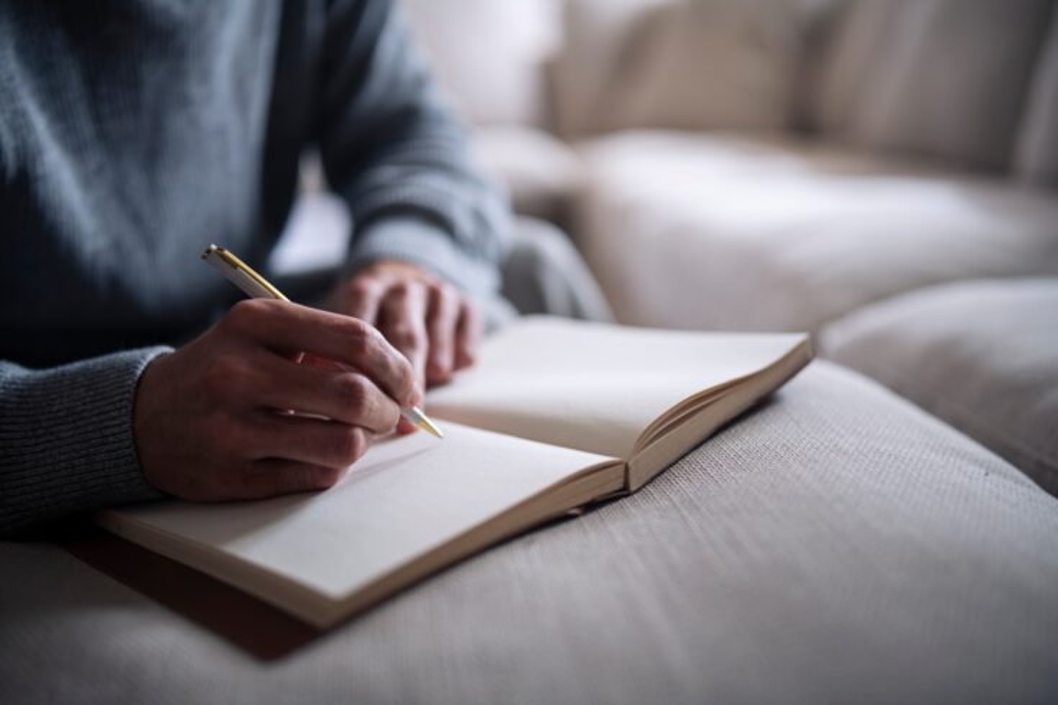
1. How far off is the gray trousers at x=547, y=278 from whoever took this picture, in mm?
~666 mm.
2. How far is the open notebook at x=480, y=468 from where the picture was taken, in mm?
~375 mm.
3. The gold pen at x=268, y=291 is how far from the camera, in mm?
~391 mm.
